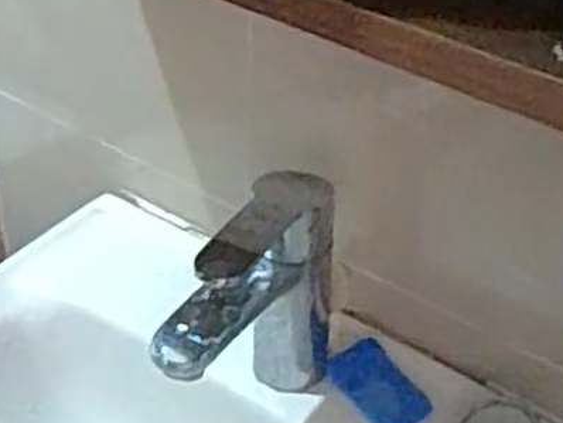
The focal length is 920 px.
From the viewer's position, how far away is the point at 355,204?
2.114 ft

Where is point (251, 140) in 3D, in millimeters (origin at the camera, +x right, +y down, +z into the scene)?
(-22, -52, 679)

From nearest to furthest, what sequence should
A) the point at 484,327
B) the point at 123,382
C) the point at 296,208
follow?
the point at 296,208
the point at 484,327
the point at 123,382

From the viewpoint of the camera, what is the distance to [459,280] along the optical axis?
0.61 m

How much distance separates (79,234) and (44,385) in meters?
0.12

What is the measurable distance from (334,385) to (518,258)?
148 mm

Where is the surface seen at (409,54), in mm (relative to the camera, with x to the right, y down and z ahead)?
(51, -62, 361)

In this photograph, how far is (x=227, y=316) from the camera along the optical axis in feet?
1.72

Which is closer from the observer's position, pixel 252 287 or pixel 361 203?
pixel 252 287

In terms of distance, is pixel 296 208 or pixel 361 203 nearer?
pixel 296 208

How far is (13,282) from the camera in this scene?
2.269 feet

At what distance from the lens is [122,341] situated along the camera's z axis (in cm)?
67.1

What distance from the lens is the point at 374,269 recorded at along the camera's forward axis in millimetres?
637

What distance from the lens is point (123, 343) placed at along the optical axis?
26.42 inches

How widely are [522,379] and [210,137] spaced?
284mm

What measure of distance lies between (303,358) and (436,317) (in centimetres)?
9.5

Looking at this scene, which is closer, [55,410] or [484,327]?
[484,327]

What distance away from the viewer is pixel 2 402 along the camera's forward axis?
2.200 ft

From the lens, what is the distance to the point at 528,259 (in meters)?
0.59

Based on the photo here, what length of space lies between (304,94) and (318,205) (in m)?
0.14

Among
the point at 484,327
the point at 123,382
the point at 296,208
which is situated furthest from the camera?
the point at 123,382

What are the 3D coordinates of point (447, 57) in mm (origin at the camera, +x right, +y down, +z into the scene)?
(64, -60, 351)

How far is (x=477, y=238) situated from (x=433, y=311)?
0.06m
